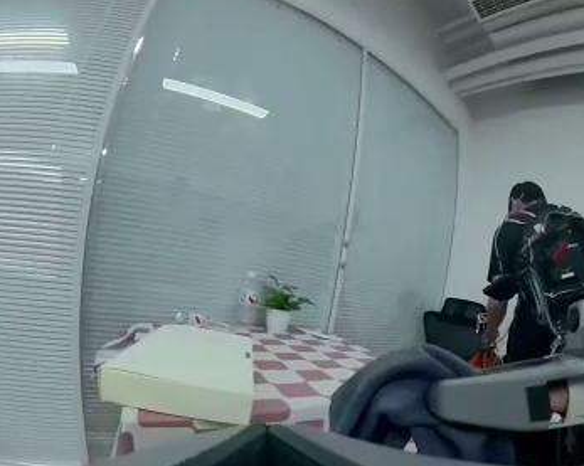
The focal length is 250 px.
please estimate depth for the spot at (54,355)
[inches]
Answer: About 23.5 in
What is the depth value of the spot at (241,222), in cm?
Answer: About 101.0 cm
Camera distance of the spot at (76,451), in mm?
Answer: About 549 mm
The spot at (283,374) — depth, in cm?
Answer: About 53.6 cm
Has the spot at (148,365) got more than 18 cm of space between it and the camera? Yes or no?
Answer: Yes
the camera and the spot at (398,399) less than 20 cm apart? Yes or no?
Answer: Yes
